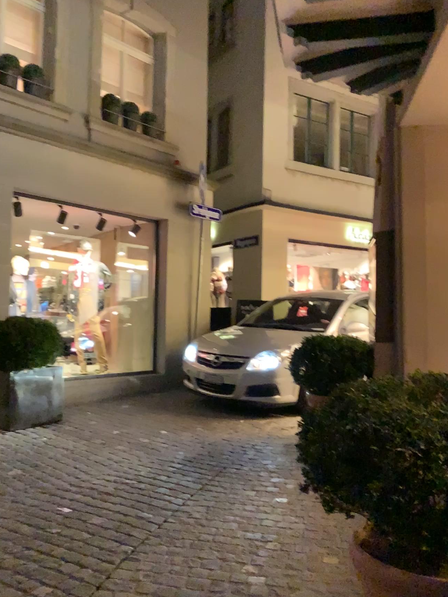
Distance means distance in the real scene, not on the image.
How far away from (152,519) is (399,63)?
330 cm

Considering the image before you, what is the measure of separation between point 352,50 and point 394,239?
1.70m

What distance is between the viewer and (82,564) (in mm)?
2715

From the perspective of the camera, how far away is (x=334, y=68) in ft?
12.8

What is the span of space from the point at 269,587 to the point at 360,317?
2869mm

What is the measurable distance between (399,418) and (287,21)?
265 centimetres

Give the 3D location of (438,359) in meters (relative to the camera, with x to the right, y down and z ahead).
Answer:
(1.76, 0.50, 4.54)

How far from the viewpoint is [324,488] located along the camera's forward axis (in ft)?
6.29

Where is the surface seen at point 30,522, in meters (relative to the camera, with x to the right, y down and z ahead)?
(-1.12, 1.31, 3.20)

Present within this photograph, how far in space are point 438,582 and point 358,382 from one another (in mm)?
654

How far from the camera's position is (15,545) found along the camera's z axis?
9.51 feet

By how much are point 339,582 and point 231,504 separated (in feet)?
3.60

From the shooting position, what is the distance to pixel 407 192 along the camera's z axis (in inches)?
186

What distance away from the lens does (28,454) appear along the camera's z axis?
4570 millimetres

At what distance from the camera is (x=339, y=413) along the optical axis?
6.85 ft

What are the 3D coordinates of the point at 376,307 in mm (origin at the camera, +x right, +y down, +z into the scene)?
(1302, 74, 4725)

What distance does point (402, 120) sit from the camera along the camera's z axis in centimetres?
454

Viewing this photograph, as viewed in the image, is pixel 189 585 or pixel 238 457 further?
pixel 238 457

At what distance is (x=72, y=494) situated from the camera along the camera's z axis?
145 inches
